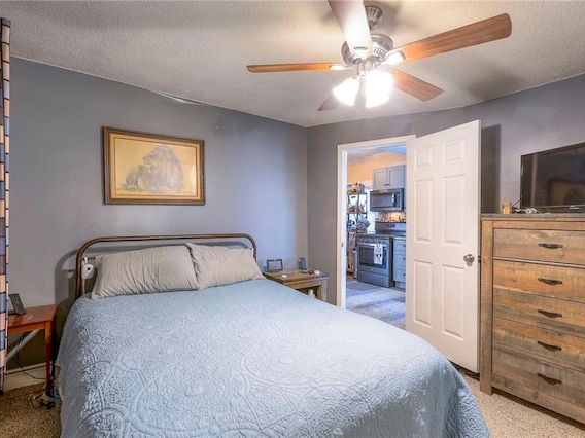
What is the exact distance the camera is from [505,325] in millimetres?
2093

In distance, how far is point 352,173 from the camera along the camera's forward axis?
23.0 feet

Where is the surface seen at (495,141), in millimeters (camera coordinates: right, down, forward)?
(1838, -701, 2679)

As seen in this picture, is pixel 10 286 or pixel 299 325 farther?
pixel 10 286

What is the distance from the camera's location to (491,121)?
8.86 ft

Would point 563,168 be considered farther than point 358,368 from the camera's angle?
Yes

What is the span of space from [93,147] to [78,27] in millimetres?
980

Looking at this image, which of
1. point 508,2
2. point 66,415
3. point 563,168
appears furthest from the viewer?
point 563,168

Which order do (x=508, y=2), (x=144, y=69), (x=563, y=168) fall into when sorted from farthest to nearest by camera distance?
(x=144, y=69) → (x=563, y=168) → (x=508, y=2)

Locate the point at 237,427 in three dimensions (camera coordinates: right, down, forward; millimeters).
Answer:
(-157, 600, 891)

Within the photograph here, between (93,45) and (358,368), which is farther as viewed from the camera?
(93,45)

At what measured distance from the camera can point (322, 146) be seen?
149 inches

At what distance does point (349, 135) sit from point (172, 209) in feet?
6.91

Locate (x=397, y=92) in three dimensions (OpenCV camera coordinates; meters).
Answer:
(0.92, -1.12, 2.65)

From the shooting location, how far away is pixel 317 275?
11.0 ft

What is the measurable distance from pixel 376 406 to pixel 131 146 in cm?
273

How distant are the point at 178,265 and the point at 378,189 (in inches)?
179

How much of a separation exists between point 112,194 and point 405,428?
8.83 feet

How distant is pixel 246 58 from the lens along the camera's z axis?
2.16 meters

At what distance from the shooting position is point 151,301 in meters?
2.14

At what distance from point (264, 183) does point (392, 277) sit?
323 centimetres

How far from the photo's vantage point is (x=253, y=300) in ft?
7.02

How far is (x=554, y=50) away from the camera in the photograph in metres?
1.91
